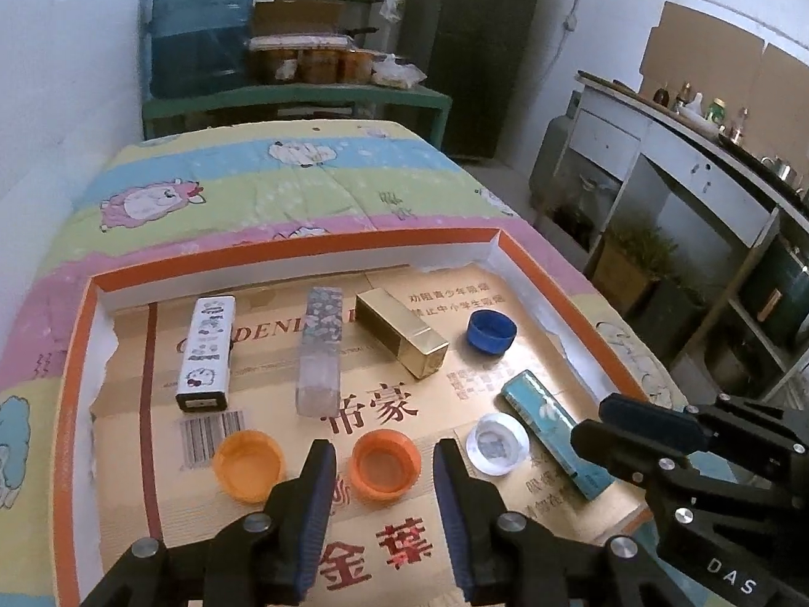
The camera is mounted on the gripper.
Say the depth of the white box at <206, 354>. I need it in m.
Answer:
approximately 0.176 m
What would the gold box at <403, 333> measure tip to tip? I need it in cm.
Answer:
approximately 6.2 cm
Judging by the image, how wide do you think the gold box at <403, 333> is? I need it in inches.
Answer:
approximately 1.0 in
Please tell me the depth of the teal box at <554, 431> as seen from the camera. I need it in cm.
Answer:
approximately 18.4 cm
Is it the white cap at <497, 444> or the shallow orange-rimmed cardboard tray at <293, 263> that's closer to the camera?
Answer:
the white cap
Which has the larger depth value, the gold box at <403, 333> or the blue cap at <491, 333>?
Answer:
the blue cap
